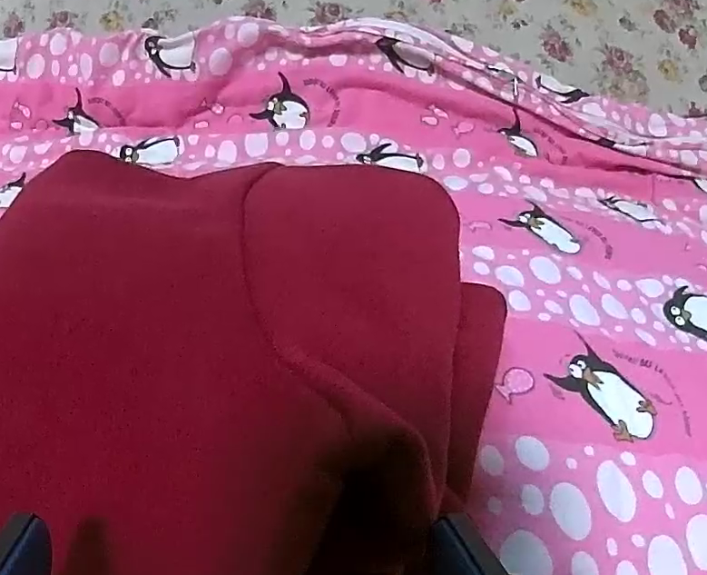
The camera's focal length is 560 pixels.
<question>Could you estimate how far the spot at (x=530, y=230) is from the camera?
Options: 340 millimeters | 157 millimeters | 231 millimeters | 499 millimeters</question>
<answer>340 millimeters</answer>
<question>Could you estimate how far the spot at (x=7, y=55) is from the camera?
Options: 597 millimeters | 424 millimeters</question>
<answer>424 millimeters</answer>
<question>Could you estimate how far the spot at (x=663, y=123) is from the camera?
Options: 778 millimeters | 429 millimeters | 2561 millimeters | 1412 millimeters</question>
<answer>429 millimeters</answer>
